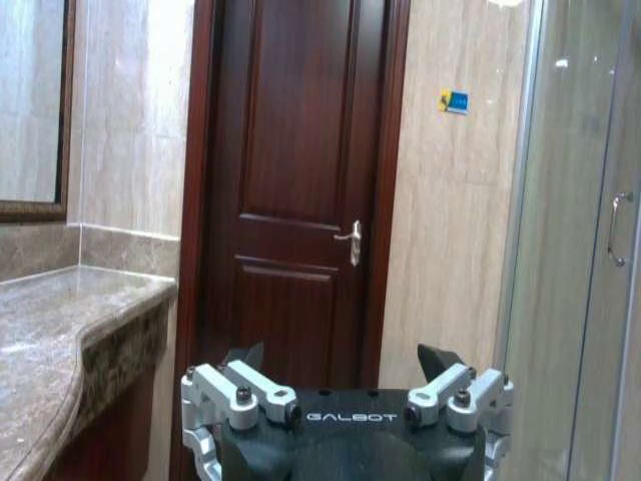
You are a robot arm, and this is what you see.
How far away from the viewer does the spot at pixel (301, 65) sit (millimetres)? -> 1376 mm
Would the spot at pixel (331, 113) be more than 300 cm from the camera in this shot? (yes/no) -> no
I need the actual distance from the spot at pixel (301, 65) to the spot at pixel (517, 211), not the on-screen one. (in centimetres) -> 100.6 cm
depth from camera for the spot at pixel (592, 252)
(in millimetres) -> 1006 mm
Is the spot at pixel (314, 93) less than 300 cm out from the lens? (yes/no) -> yes
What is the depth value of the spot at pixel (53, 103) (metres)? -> 1.192 m
